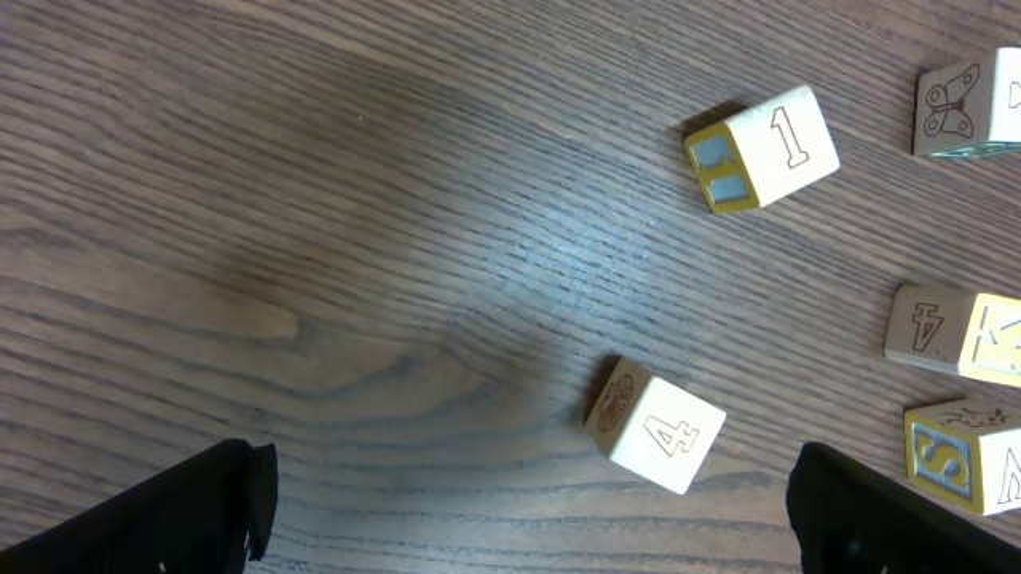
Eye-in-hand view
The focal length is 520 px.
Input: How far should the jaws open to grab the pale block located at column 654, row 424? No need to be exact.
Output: 0.04 m
